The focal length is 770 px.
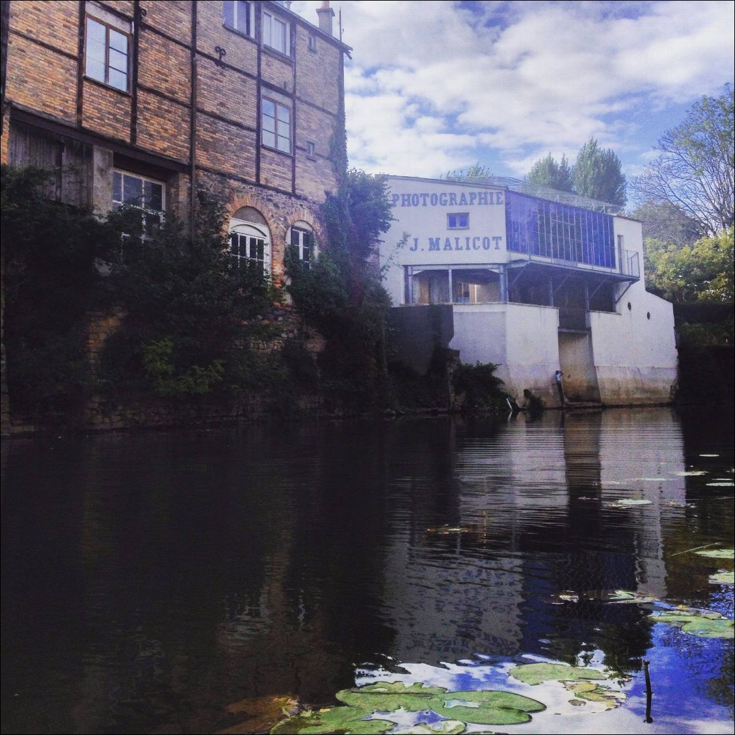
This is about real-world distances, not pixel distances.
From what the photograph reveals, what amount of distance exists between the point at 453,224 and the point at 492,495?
24079 millimetres

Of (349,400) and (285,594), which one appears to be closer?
(285,594)

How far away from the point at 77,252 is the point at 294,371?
255 inches

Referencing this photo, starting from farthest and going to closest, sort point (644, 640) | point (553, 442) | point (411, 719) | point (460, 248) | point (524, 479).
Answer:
1. point (460, 248)
2. point (553, 442)
3. point (524, 479)
4. point (644, 640)
5. point (411, 719)

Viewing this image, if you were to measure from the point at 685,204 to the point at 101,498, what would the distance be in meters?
40.4

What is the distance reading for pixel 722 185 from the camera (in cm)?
3669

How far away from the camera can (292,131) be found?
18984 mm

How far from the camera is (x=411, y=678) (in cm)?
167

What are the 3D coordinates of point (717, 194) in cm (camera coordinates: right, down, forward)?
(1686, -835, 3719)

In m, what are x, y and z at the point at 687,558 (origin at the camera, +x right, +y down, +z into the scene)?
(1.17, 0.70, 2.82)

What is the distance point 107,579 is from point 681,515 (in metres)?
2.74

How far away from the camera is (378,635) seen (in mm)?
1955

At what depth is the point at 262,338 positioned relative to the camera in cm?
1523

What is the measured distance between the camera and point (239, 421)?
1500 centimetres

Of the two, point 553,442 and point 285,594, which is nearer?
point 285,594

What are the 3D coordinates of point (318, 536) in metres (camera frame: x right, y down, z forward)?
(-0.21, 0.71, 3.23)

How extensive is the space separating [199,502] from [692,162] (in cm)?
3749

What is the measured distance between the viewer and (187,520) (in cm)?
353

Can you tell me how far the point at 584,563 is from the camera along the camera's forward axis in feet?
9.03

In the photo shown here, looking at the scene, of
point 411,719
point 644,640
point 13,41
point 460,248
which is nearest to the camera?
point 411,719

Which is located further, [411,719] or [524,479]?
[524,479]

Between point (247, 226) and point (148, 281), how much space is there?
5149 mm

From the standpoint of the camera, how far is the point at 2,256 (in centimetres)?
1012
